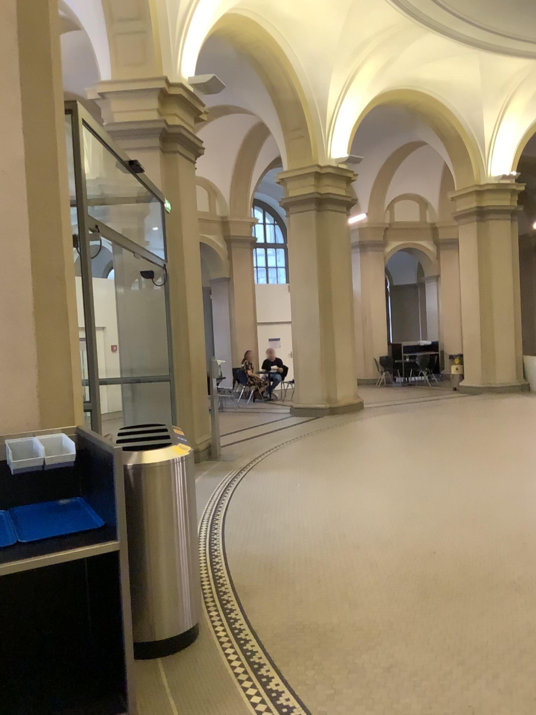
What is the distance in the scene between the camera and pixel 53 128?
305 cm

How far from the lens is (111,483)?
2.22 metres

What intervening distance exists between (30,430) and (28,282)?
71cm

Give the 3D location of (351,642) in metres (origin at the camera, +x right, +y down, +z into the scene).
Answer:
(0.41, 1.44, 2.95)

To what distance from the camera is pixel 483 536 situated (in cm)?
430

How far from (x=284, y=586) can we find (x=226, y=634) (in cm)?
63

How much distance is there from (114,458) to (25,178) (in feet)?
4.88

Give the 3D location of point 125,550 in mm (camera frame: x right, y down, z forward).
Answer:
(-541, 735, 2227)

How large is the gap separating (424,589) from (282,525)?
4.87ft

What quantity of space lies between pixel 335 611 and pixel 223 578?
82 cm

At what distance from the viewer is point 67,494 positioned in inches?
108

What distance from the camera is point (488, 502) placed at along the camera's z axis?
196 inches

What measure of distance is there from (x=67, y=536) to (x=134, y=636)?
41.5 inches

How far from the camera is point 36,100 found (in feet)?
9.71

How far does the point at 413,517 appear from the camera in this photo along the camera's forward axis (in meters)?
4.77

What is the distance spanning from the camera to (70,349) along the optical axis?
314 cm

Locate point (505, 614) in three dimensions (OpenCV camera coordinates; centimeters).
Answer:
(127, 139, 316)

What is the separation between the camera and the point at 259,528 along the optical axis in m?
4.70
